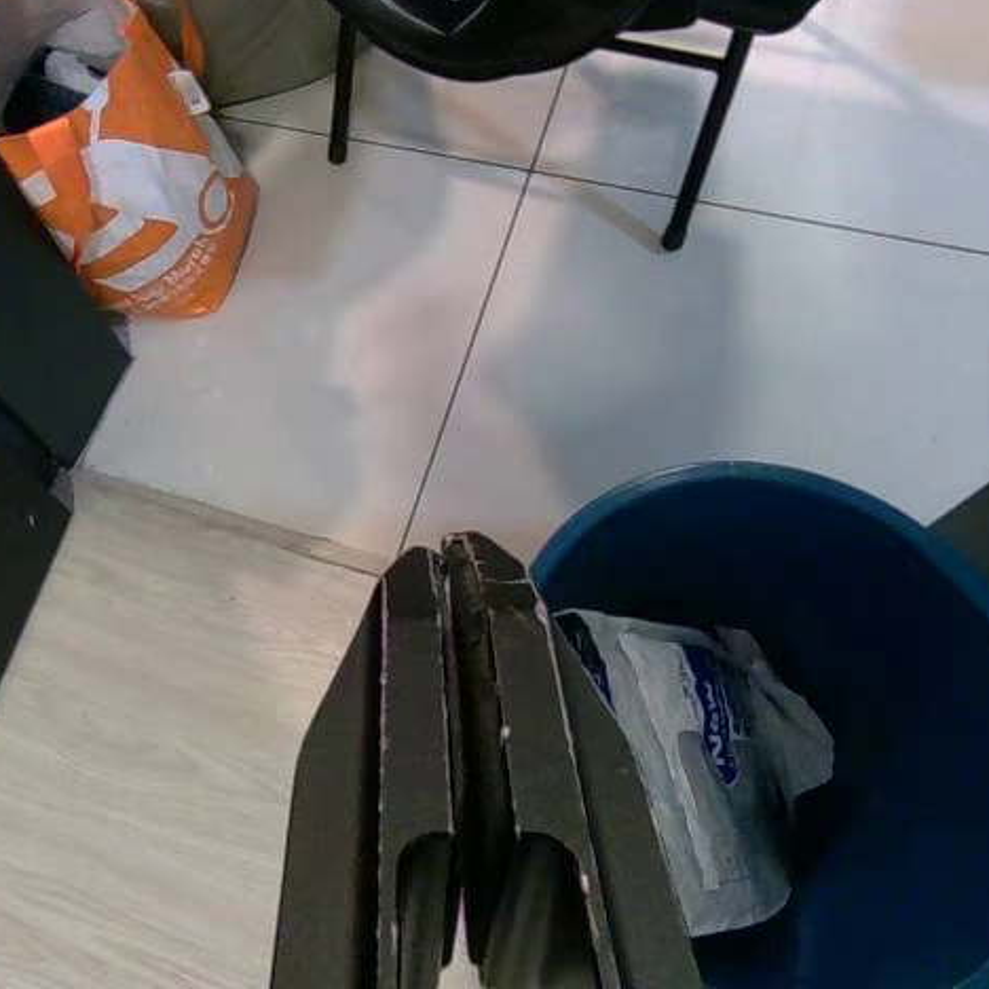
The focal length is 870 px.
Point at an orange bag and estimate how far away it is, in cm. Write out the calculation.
Position in the image: (136, 184)
Opposite edges: (24, 189), (190, 81)
Size in pixels = √((190 − 24)² + (189 − 81)²) = 198 px
Real size ≈ 17.9 cm
Distance = focal length × real size / size in pixels = 870 × 17.9 / 198 = 78.7 cm
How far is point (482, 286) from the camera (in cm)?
94.2
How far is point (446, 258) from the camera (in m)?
0.961
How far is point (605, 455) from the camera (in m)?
0.851
